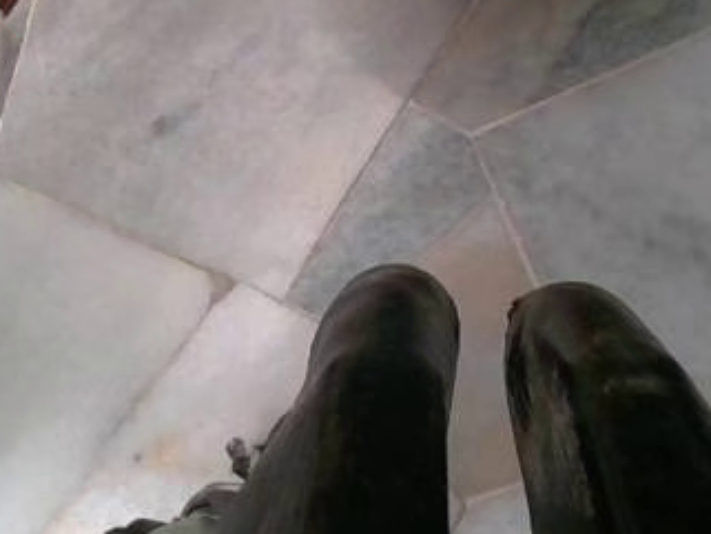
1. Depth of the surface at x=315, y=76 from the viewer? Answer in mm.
645 millimetres
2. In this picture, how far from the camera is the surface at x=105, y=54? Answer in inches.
25.3 inches
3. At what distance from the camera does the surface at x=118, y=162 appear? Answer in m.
0.641 metres
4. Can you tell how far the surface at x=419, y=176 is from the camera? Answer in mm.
644 millimetres
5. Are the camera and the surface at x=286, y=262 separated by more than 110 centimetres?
nope
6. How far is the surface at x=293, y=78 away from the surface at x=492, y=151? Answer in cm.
15.3 centimetres
